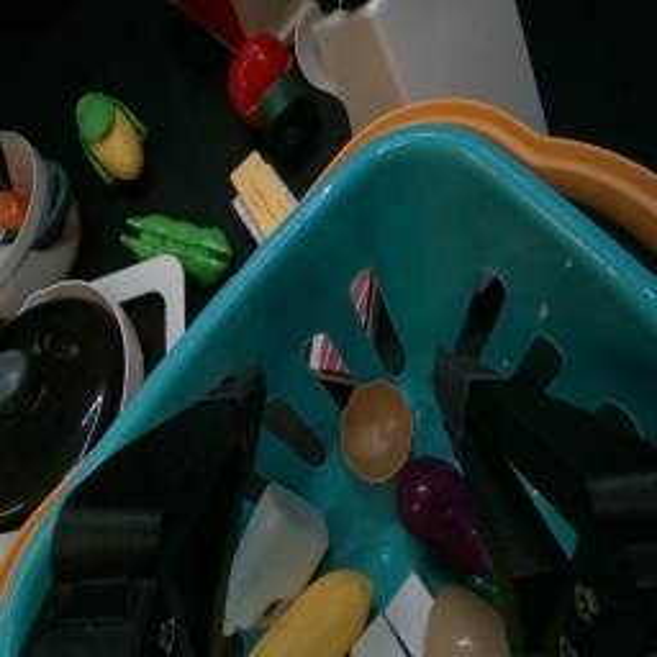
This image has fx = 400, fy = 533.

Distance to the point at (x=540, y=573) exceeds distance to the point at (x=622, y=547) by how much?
approximately 3.0 centimetres
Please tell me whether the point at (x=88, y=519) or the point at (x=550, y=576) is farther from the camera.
the point at (x=550, y=576)
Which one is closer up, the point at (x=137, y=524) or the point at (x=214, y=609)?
the point at (x=137, y=524)
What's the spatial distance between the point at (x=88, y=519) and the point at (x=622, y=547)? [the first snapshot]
approximately 9.5 centimetres
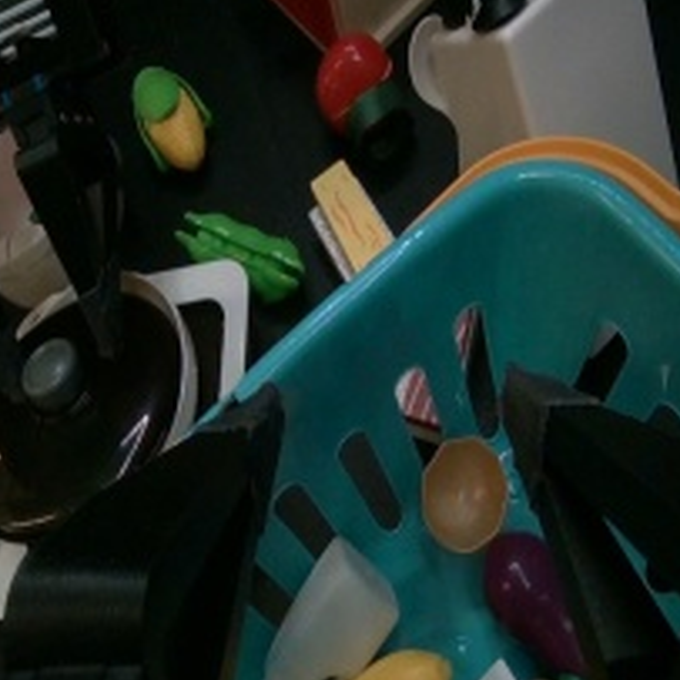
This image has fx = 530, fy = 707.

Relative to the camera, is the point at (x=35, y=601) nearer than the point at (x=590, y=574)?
yes
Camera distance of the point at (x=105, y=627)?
approximately 7.2 centimetres
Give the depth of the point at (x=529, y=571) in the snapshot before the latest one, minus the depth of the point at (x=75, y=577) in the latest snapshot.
2.8 centimetres
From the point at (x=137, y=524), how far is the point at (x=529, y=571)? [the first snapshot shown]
approximately 9.2 centimetres
